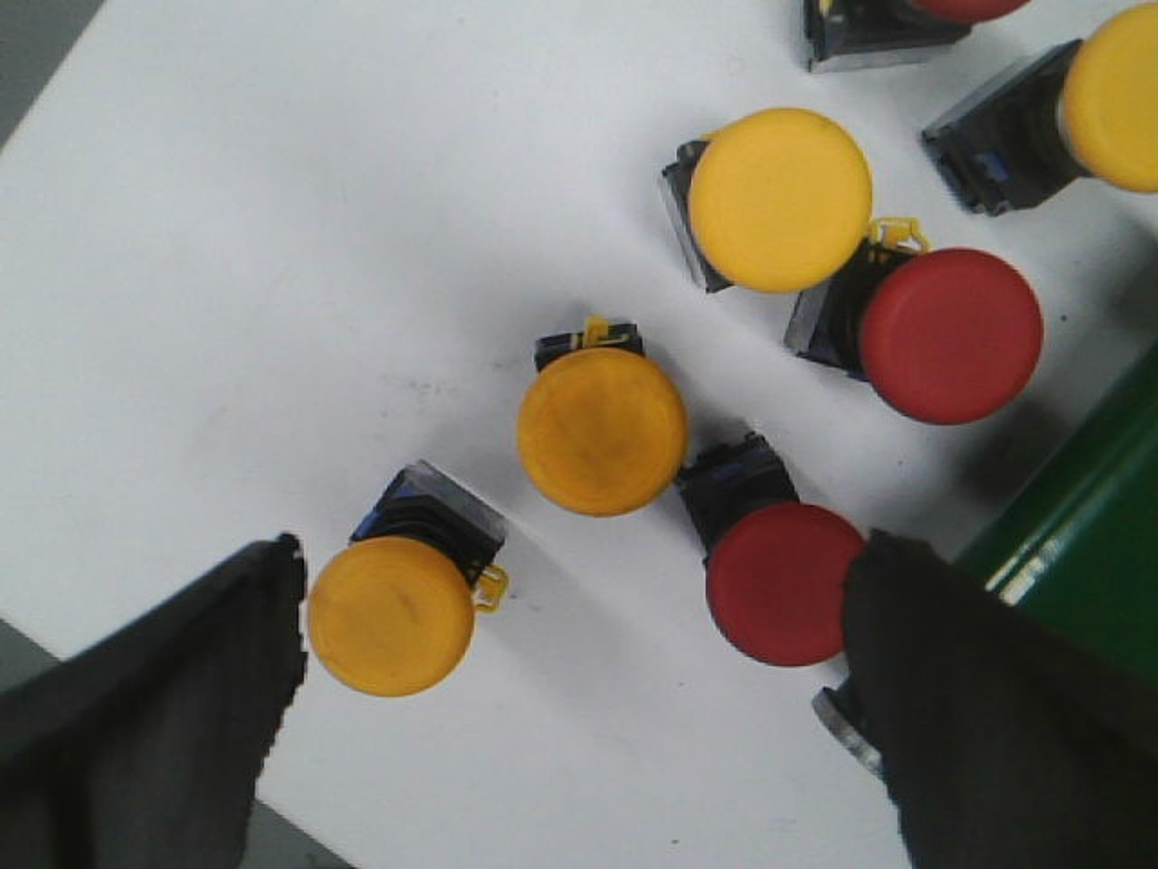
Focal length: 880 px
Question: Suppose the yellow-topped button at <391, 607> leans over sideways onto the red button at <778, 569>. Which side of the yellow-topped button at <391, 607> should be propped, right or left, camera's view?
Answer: Right.

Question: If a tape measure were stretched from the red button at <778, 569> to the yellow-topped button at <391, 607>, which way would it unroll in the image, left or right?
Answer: Left.

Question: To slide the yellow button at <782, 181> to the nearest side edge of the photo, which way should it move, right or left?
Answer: Right.

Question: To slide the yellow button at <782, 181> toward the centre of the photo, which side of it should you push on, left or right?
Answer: Right.

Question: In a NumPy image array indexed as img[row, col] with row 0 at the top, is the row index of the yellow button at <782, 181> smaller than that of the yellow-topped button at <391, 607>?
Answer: Yes.

